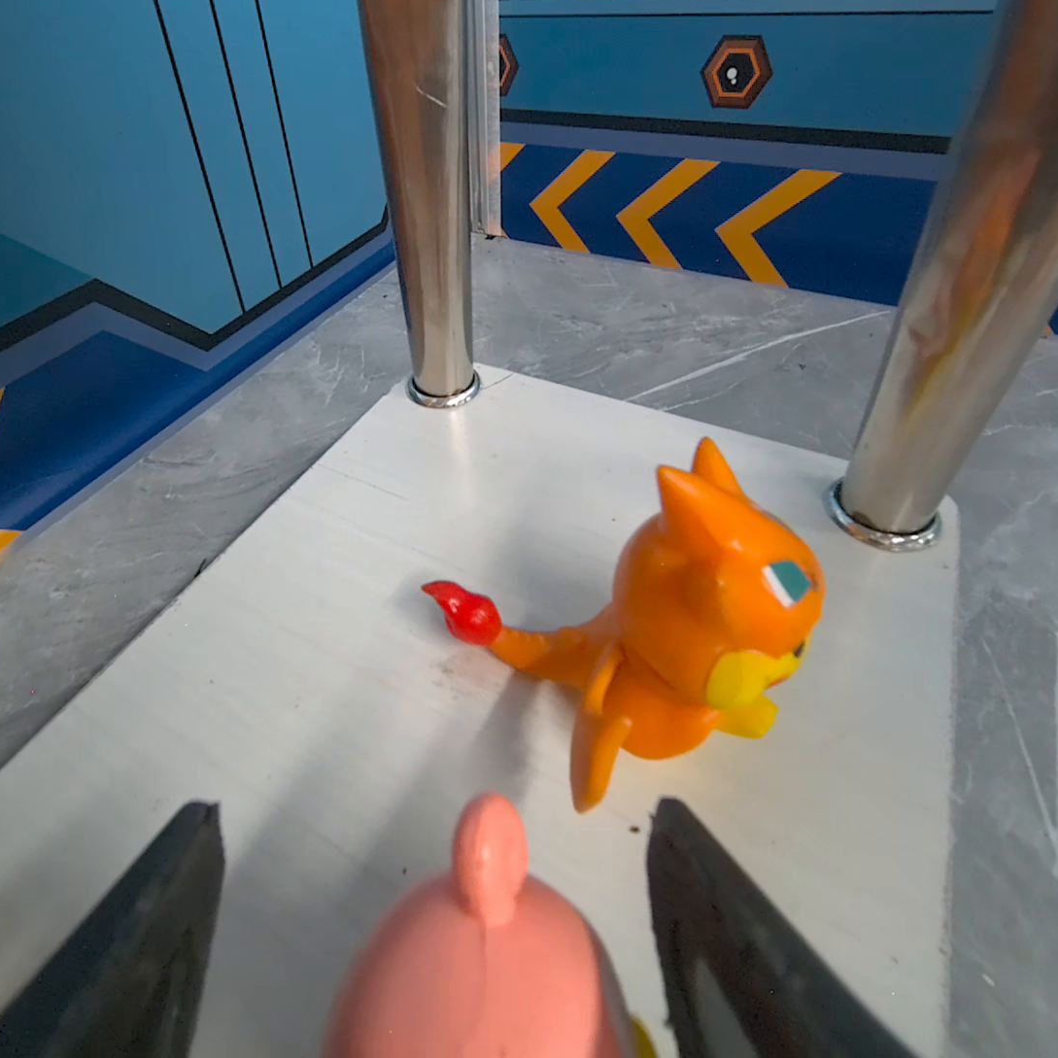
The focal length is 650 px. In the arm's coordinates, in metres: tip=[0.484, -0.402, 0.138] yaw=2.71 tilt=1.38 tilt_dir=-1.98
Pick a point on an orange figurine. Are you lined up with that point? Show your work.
Orange figurine: at (706, 618)
Spot straight below the gripper: below the picture
Gap right in the picture ≈ 0.051 m
Gap up in the picture ≈ 0.035 m
Picture right, in the arm's axes = (cos(yaw), sin(yaw)) = (cos(2.71), sin(2.71)) = (-0.908, 0.418)
Picture up, in the arm's axes = (-sin(yaw), cos(yaw)) = (-0.418, -0.908)
Move = gap right × picture right + gap up × picture up = 0.051 × (-0.908, 0.418) + 0.035 × (-0.418, -0.908) = (-0.061, -0.010) m
Target = tip + move = (0.484, -0.402) + (-0.061, -0.010) = (0.423, -0.412) m
Distance to move = √((-0.061)² + (-0.010)²) = 0.062 m
Lined up (within 0.02 m)? 0.062 ≥ 0.02, so no
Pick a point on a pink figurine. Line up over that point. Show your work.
Pink figurine: at (483, 953)
Spot straight below the gripper: below the picture
Gap right in the picture ≈ 0.007 m
Gap up in the picture ≈ -0.015 m (as if seen from straight overhead; perspective puts the point's pixel above the landing spot)
Picture right, in the arm's axes = (cos(yaw), sin(yaw)) = (cos(2.71), sin(2.71)) = (-0.908, 0.418)
Picture up, in the arm's axes = (-sin(yaw), cos(yaw)) = (-0.418, -0.908)
Move = gap right × picture right + gap up × picture up = 0.007 × (-0.908, 0.418) + (-0.015) × (-0.418, -0.908) = (0.000, 0.017) m
Target = tip + move = (0.484, -0.402) + (0.000, 0.017) = (0.484, -0.385) m
Distance to move = √(0.000² + 0.017²) = 0.017 m
Already lined up (within 0.02 m)? 0.017 < 0.02, so yes
